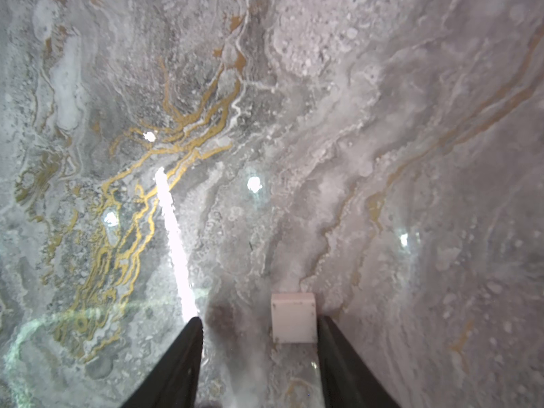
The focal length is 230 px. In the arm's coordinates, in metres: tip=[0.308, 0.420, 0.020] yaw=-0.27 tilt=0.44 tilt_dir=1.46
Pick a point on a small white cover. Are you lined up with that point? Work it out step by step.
Small white cover: pixel (292, 318)
Spot straight below the gripper: (259, 323)
Gap right in the picture ≈ 0.014 m
Gap up in the picture ≈ 0.005 m
Picture right, in the arm's axes = (cos(yaw), sin(yaw)) = (cos(-0.27), sin(-0.27)) = (0.964, -0.267)
Picture up, in the arm's axes = (-sin(yaw), cos(yaw)) = (0.267, 0.964)
Move = gap right × picture right + gap up × picture up = 0.014 × (0.964, -0.267) + 0.005 × (0.267, 0.964) = (0.015, 0.001) m
Target = tip + move = (0.308, 0.420) + (0.015, 0.001) = (0.323, 0.421) m
Length of the move = √(0.015² + 0.001²) = 0.015 m
Lined up (within 0.02 m)? 0.015 < 0.02, so yes
